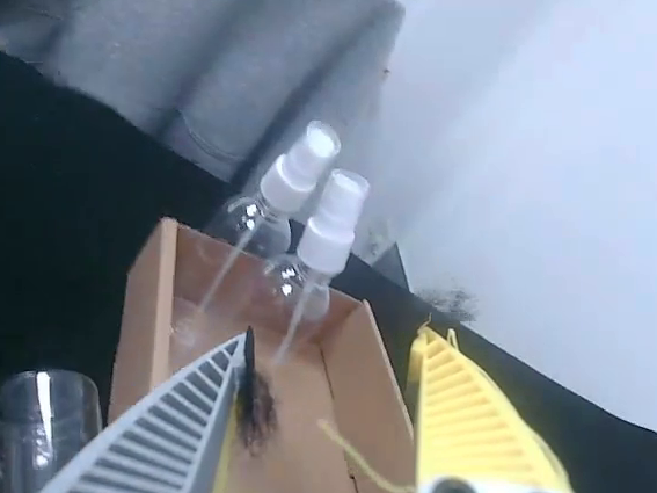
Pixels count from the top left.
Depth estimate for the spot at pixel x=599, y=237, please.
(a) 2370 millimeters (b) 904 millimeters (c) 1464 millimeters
(b) 904 millimeters
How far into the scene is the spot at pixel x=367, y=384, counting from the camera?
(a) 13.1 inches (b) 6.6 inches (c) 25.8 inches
(a) 13.1 inches
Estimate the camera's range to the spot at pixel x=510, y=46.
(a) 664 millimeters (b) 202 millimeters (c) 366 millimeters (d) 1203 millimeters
(d) 1203 millimeters
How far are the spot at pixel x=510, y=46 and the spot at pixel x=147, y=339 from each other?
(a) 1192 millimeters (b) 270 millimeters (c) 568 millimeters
(a) 1192 millimeters
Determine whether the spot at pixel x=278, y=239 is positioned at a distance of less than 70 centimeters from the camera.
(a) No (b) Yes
(b) Yes
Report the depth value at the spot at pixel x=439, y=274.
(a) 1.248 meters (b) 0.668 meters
(a) 1.248 meters
